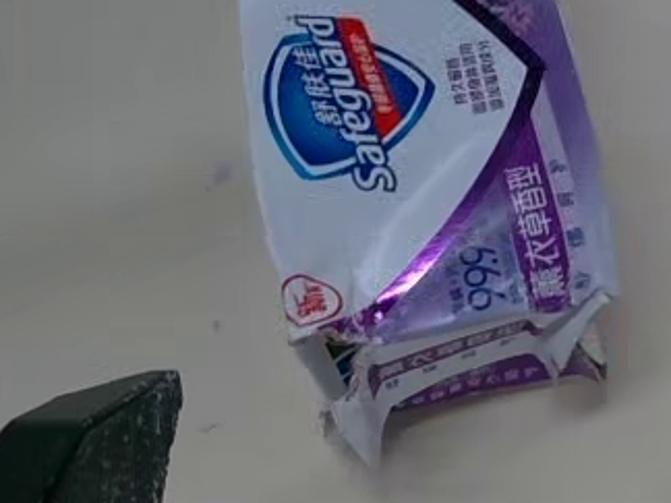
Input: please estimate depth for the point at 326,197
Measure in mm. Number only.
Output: 128
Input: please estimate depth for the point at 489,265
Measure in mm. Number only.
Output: 121
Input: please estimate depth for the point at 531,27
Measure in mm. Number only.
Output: 141
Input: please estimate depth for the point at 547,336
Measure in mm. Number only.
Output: 125
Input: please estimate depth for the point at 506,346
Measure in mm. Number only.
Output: 126
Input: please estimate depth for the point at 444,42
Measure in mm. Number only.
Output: 140
